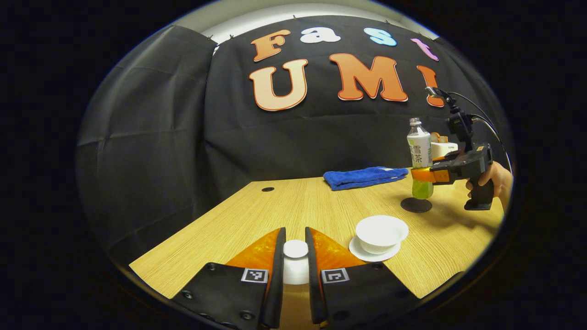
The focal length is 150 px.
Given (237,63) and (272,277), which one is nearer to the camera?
(272,277)

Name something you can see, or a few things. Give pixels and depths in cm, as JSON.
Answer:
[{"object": "white lid", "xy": [296, 249], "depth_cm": 10.3}, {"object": "coaster", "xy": [416, 205], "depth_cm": 29.6}]

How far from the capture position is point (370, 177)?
0.530 metres

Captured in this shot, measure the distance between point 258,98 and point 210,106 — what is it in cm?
30.5

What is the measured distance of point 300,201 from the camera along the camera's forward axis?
0.484 meters

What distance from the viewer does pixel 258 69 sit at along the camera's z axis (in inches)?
24.80

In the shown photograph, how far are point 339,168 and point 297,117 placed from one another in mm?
347

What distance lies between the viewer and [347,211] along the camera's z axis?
37.3 centimetres

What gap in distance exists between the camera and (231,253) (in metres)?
0.217

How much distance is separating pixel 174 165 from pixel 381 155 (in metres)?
0.936

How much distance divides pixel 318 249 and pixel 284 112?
2.245ft

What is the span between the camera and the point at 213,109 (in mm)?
695

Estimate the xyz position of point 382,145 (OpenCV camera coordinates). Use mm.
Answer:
(432, -121, 619)

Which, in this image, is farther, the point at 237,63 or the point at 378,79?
the point at 237,63

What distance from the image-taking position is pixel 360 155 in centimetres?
65.9

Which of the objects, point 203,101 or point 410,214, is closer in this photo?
point 410,214

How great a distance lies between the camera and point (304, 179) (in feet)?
2.410

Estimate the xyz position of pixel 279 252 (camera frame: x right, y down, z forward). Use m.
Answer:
(-0.011, 0.075, 0.095)
